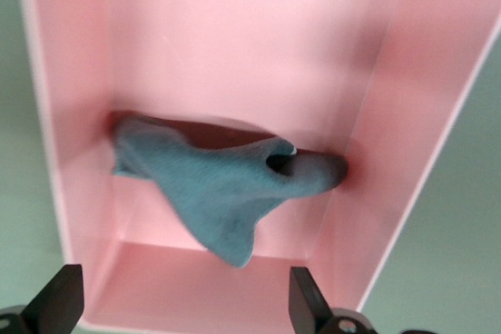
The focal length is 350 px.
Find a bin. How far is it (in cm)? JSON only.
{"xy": [75, 201], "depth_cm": 26.8}
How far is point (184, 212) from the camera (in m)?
0.305
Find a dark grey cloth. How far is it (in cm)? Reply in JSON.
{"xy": [224, 186], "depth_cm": 28.6}
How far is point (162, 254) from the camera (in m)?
0.390
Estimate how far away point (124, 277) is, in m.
0.360
